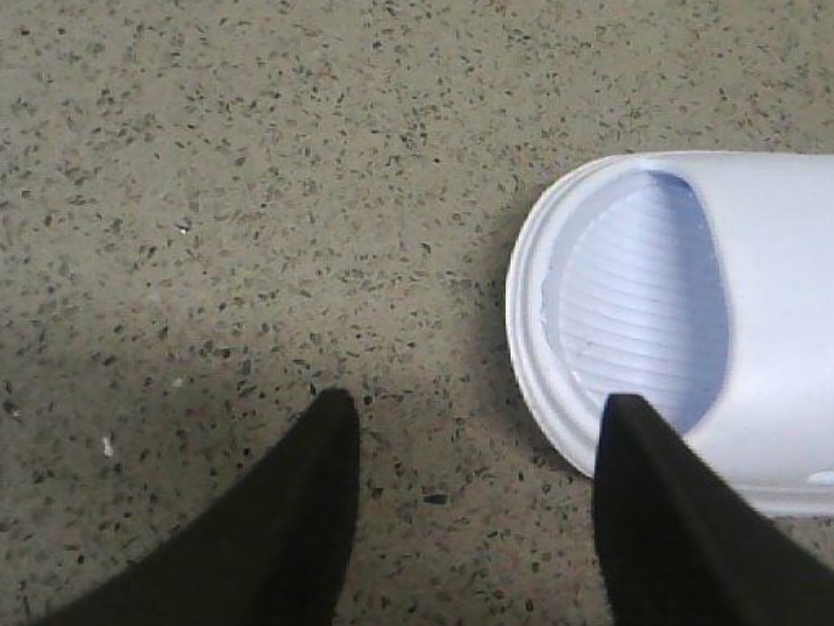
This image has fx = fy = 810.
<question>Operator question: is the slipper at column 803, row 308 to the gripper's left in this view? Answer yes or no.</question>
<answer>no</answer>
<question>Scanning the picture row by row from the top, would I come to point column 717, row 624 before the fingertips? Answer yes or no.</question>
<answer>no</answer>
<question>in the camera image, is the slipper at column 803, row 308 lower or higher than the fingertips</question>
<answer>higher</answer>
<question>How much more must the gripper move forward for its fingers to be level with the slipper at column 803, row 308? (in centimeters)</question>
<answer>6.9</answer>
